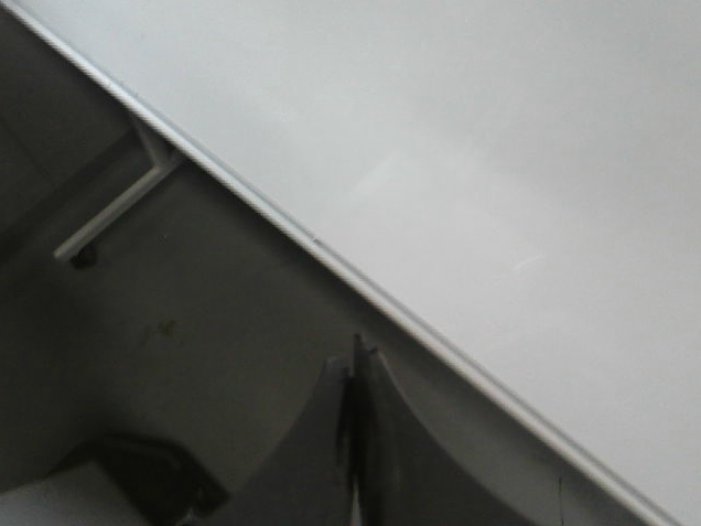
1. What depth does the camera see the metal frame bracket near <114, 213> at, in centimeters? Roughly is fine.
~113 centimeters.
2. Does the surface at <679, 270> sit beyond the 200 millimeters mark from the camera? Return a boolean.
True
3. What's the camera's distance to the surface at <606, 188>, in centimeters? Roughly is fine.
~32 centimeters.
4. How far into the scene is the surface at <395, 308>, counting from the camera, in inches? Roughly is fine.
~18 inches.
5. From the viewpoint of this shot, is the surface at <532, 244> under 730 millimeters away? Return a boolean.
True
